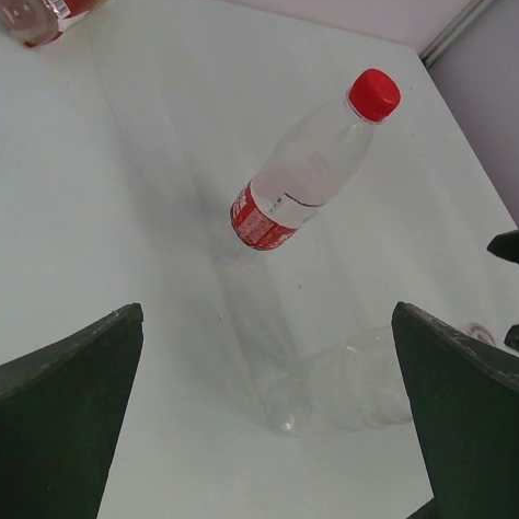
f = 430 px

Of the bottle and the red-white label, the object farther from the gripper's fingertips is the red-white label.
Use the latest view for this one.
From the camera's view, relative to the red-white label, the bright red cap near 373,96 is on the right.
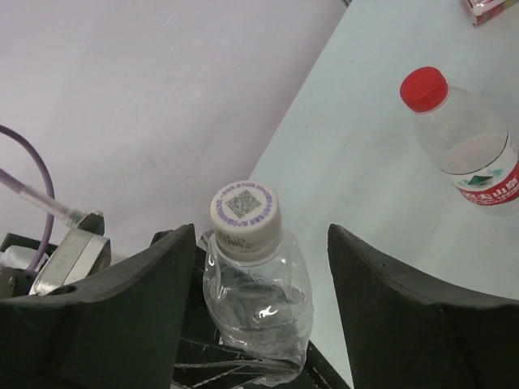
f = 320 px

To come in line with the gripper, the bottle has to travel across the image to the left.
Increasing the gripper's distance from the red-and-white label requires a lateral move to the left.
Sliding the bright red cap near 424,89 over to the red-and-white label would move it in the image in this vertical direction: down.
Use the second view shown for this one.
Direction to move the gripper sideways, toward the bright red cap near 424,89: right.
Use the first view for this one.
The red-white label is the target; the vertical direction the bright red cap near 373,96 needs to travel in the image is down.
